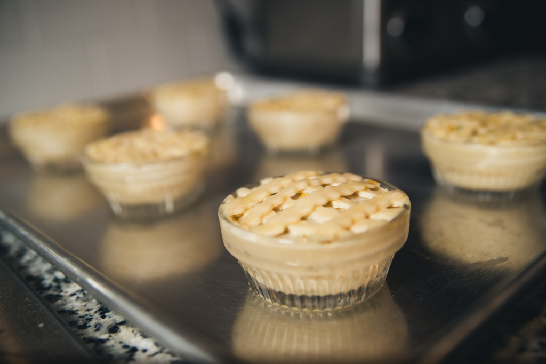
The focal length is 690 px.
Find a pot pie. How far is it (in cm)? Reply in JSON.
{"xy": [315, 236], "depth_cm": 35.1}
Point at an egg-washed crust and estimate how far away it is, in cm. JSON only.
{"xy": [314, 206], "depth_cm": 37.2}
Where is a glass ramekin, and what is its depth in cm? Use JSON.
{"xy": [317, 263], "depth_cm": 35.3}
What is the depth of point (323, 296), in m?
0.374
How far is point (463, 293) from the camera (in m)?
0.390
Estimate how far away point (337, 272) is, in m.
0.359
